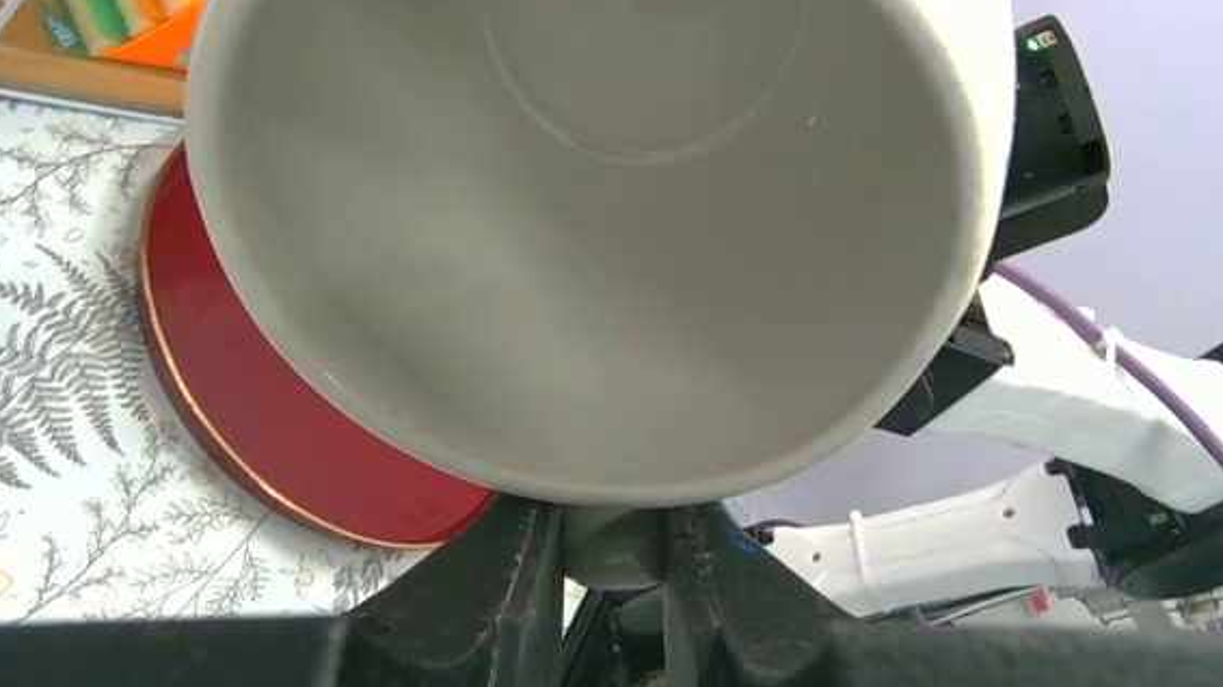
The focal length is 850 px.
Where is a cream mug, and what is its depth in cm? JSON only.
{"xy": [599, 147], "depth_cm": 12.9}
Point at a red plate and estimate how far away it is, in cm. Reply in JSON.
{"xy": [266, 428], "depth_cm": 46.9}
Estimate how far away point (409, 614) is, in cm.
7.7
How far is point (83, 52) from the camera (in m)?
0.456
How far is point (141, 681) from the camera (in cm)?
3.2
